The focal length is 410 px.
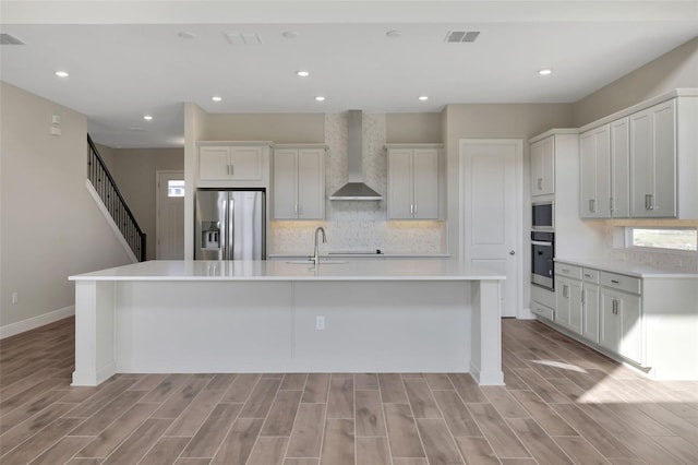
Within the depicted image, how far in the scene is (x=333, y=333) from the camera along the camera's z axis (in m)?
3.49

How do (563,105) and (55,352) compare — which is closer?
(55,352)

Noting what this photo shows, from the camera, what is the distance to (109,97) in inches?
206

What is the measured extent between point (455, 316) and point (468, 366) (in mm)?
429

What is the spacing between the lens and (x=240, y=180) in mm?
5633

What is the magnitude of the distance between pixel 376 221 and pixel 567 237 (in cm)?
252

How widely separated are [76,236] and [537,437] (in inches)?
241

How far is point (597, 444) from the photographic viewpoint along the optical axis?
2.33 metres

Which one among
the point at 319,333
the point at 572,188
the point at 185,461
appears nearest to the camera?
the point at 185,461

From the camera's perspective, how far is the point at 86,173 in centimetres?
613

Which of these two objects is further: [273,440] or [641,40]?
[641,40]

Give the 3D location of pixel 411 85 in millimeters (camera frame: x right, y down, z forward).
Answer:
(727, -1700, 4801)

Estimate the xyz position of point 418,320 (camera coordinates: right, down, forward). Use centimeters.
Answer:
(58, 74, 349)

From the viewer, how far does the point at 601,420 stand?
8.63ft

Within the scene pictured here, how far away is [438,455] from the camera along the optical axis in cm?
222

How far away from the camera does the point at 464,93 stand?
510 cm

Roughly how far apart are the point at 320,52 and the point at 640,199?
3.22 metres

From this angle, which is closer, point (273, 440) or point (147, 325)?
point (273, 440)

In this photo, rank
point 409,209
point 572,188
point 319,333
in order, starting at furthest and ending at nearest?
point 409,209 > point 572,188 > point 319,333

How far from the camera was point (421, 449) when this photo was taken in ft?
7.50

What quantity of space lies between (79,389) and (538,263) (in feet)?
16.5

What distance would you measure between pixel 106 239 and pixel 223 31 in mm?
4579

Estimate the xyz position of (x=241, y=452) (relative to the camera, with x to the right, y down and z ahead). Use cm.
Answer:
(-58, 119, 225)
